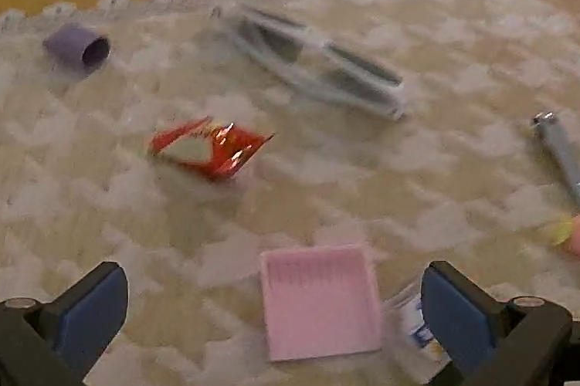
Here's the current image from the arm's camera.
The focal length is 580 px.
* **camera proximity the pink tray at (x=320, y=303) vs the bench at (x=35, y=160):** The pink tray
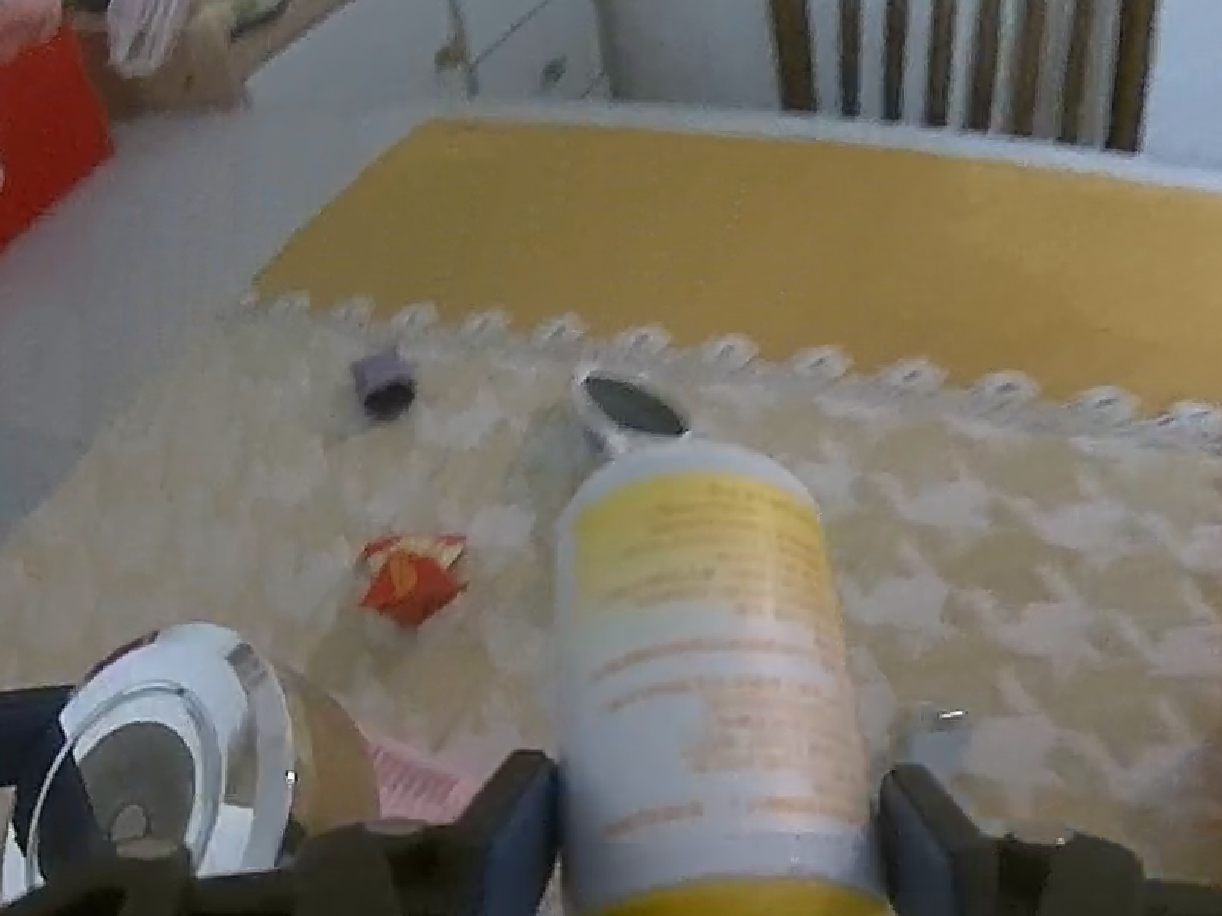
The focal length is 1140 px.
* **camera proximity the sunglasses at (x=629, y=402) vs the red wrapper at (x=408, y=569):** The red wrapper
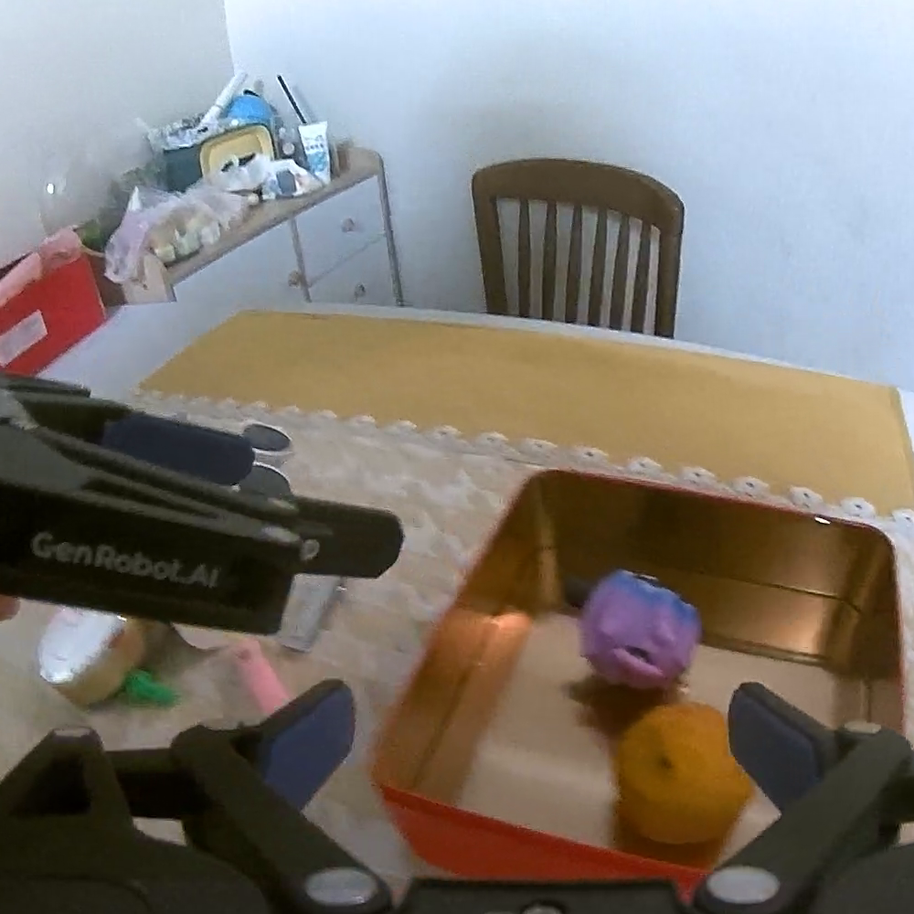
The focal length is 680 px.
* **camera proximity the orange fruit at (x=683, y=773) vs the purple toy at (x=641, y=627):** The orange fruit
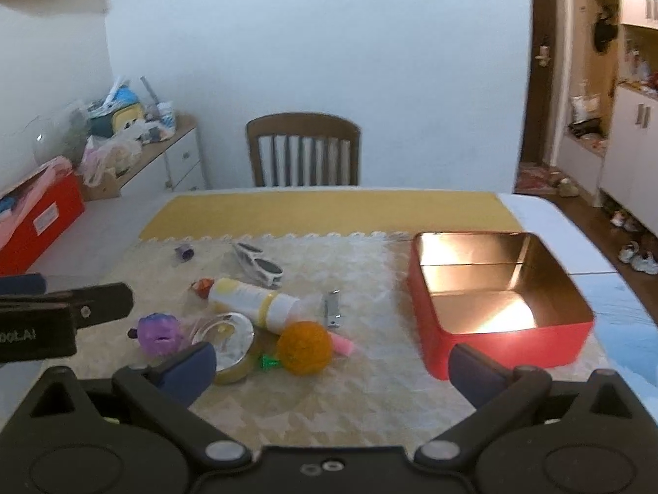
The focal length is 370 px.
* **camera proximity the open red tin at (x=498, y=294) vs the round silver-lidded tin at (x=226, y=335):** The round silver-lidded tin
